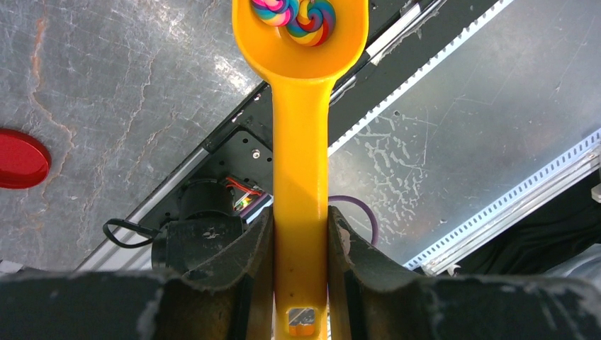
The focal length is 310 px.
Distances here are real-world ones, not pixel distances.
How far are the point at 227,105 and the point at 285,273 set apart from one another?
25.1cm

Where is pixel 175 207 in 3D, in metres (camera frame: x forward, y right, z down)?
(0.381, -0.162, 0.045)

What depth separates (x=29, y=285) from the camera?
33 millimetres

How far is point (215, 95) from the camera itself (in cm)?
32.2

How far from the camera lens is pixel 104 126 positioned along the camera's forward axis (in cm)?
31.0

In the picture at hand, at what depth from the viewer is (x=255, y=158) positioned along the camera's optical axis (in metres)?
0.37

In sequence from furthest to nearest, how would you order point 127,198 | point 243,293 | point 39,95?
point 127,198
point 39,95
point 243,293

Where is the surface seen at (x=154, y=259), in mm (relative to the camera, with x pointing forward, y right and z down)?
(267, -132, 78)

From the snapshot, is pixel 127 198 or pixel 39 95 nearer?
pixel 39 95

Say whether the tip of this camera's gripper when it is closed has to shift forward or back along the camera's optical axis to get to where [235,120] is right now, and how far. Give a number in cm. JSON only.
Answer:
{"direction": "forward", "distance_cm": 19.5}

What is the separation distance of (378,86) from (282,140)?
27.3cm

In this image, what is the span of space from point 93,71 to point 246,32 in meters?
0.23

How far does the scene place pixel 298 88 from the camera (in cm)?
12.2

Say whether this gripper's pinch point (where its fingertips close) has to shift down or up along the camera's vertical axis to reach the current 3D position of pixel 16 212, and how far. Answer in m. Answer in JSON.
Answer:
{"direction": "down", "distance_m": 0.027}

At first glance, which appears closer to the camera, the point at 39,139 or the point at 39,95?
the point at 39,95

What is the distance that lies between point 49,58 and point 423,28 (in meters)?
0.36

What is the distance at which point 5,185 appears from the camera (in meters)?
0.31

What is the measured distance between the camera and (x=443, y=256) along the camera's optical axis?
2.106 feet

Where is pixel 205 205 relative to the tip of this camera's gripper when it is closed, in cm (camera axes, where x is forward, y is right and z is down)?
(17.7, -10.5, 1.9)

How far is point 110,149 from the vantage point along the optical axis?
32.6 cm

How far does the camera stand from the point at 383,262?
0.08 m

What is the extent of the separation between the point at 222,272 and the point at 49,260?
0.45 m

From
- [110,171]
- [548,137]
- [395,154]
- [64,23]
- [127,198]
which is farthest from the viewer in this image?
[548,137]

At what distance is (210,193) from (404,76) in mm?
264

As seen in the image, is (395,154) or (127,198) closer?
(127,198)

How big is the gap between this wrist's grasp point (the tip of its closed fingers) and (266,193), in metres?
0.27

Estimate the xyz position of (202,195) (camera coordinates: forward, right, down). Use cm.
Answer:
(33.9, -11.4, 2.8)
